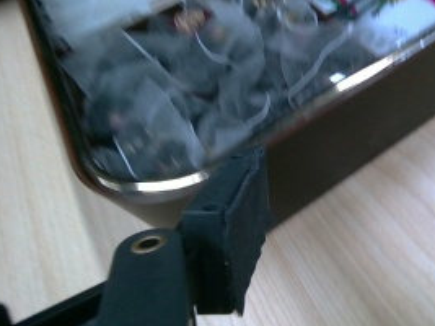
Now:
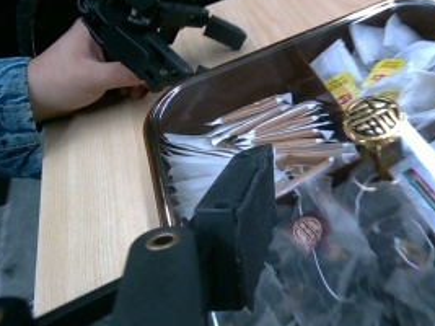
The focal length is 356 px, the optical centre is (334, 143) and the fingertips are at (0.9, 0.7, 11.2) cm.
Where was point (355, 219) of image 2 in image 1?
[240, 6]
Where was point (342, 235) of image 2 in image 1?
[226, 19]
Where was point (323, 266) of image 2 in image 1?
[206, 41]
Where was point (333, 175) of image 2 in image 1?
out of view
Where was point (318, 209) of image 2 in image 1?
[203, 7]
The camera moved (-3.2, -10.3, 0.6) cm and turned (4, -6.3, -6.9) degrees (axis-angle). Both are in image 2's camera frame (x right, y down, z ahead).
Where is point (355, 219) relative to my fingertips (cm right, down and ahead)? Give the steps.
In image 1: (240, 6)
Lens distortion: small
Corrected for the turn = (240, 6) rotated by (-4, 6.3, 6.9) degrees = (297, 29)
Disparity in y = 29 − 219 = -190 px
Pixels from centre = 29 − 143 = -114 px
Depth = (focal length × move down − pixels from centre × move ahead) / disparity = (356 × (-10.3) − (-114) × 0.6) / (-190) = (-3666.8 − (-68.4)) / (-190) = -3598.4 / (-190) = 18.9 cm
Right of the camera = (x − centre x) × depth / focal length = (355 − 334) × 18.9 / 356 = 1.1 cm
Down from the camera = (y − centre y) × depth / focal length = (219 − 143) × 18.9 / 356 = 4.0 cm
Offset = (right, down, depth) − fingertips = (1.1, 4.0, 18.9) − (0.9, 0.7, 11.2) = (0.2, 3.3, 7.7) cm
Between the fingers? no
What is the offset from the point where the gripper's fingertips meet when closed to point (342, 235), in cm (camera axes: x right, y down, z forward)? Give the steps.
In image 1: (226, 19)
Lens distortion: small
Corrected for the turn = (226, 19) rotated by (-4, 6.3, 6.9) degrees = (283, 40)
Disparity in y = 40 − 235 = -195 px
Pixels from centre = 40 − 143 = -103 px
Depth = (focal length × move down − pixels from centre × move ahead) / disparity = (356 × (-10.3) − (-103) × 0.6) / (-195) = (-3666.8 − (-61.8)) / (-195) = -3605 / (-195) = 18.5 cm
Right of the camera = (x − centre x) × depth / focal length = (342 − 334) × 18.5 / 356 = 0.4 cm
Down from the camera = (y − centre y) × depth / focal length = (235 − 143) × 18.5 / 356 = 4.8 cm
Offset = (right, down, depth) − fingertips = (0.4, 4.8, 18.5) − (0.9, 0.7, 11.2) = (-0.5, 4.1, 7.3) cm
Between the fingers? no
